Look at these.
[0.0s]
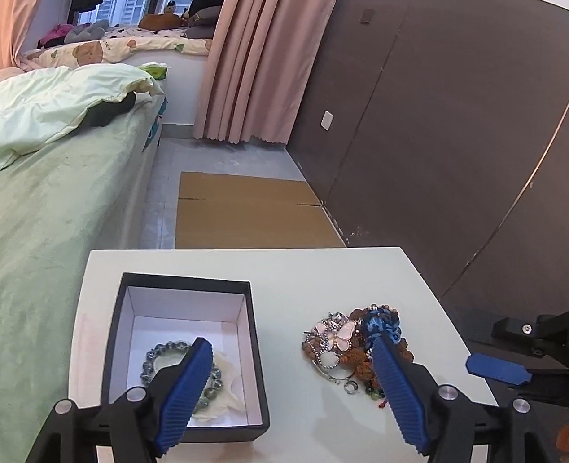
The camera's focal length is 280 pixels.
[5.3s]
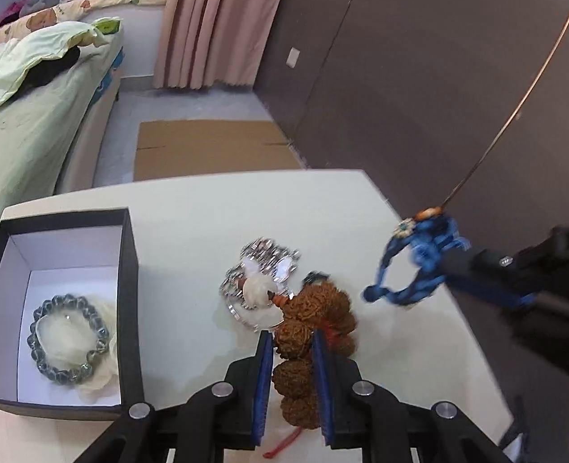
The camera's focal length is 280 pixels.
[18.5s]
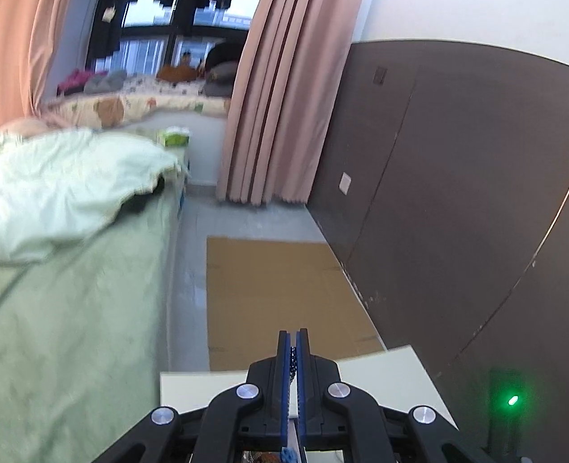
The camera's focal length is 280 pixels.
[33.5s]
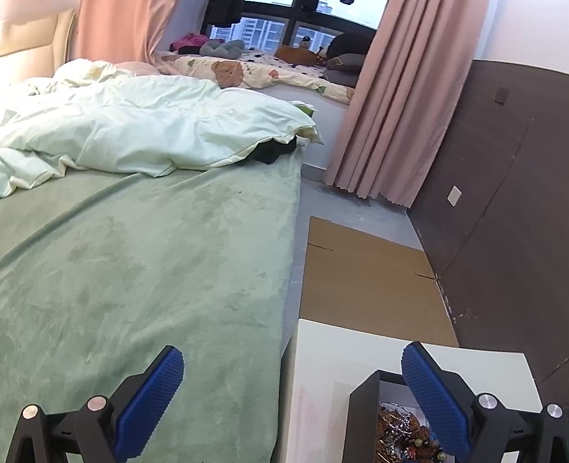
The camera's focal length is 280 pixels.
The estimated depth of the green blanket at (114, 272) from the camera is 29.7 cm.
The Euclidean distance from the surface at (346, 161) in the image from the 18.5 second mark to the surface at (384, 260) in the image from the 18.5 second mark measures 62.5 cm.
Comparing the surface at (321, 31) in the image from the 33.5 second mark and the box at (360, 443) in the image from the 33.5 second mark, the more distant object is the surface at (321, 31) in the image from the 33.5 second mark.
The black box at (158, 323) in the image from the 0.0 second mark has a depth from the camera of 22.2 cm.
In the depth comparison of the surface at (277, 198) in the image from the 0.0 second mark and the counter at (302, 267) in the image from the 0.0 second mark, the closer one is the counter at (302, 267) in the image from the 0.0 second mark.
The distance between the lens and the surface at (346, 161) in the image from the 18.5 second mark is 145.8 cm.
